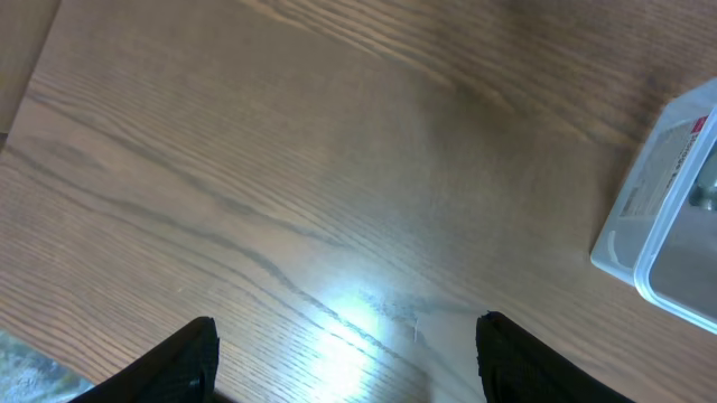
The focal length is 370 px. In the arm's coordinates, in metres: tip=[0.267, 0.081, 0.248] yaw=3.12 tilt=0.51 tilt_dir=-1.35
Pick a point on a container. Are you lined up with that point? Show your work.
Container: pixel (655, 245)
Where the gripper would land: (396, 247)
Error right in the picture ≈ 0.170 m
Error up in the picture ≈ 0.012 m
Picture right, in the arm's axes = (cos(yaw), sin(yaw)) = (cos(3.12), sin(3.12)) = (-1.000, 0.022)
Picture up, in the arm's axes = (-sin(yaw), cos(yaw)) = (-0.022, -1.000)
Move = error right * picture right + error up * picture up = 0.170 * (-1.000, 0.022) + 0.012 * (-0.022, -1.000) = (-0.170, -0.008) m
Target = tip + move = (0.267, 0.081) + (-0.170, -0.008) = (0.097, 0.073) m
Length of the move = sqrt((-0.170)^2 + (-0.008)^2) = 0.170 m
Lined up (within 0.02 m)? 0.170 >= 0.02, so no
